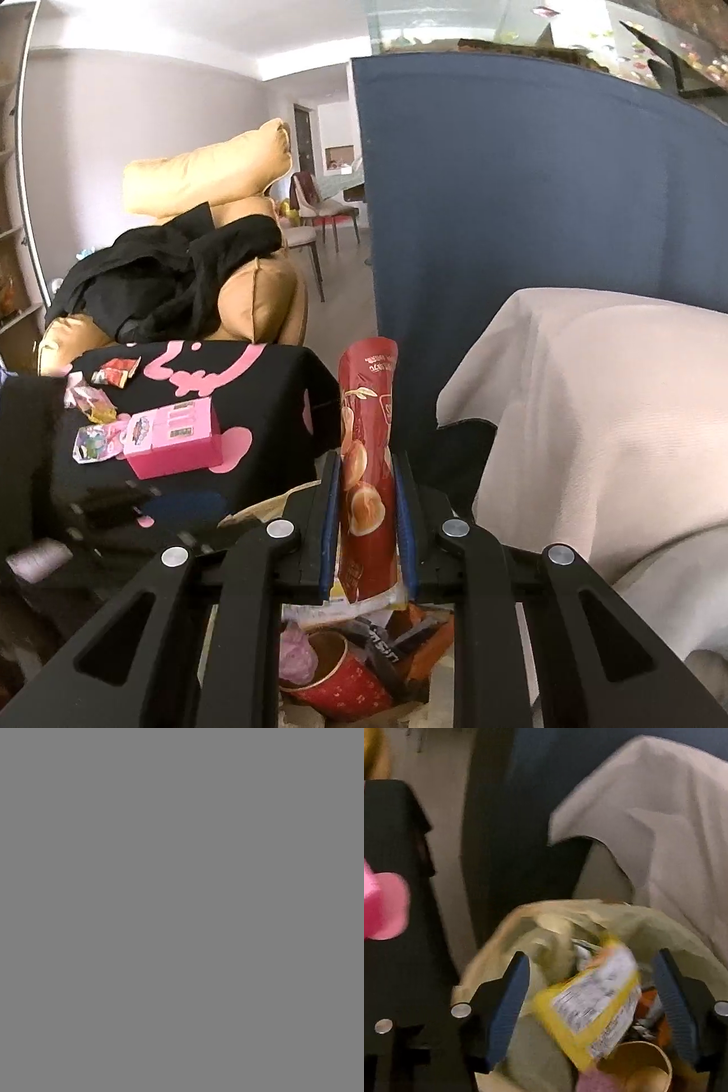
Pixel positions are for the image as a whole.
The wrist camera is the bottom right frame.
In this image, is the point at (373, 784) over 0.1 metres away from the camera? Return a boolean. True
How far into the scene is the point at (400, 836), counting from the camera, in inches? Approximately 10.7 inches
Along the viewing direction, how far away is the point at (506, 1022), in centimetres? Approximately 8.8 centimetres
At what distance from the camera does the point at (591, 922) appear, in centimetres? Approximately 24.9 centimetres
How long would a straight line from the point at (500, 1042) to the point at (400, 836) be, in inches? Approximately 10.7 inches
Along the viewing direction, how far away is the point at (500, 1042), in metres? Approximately 0.079 metres
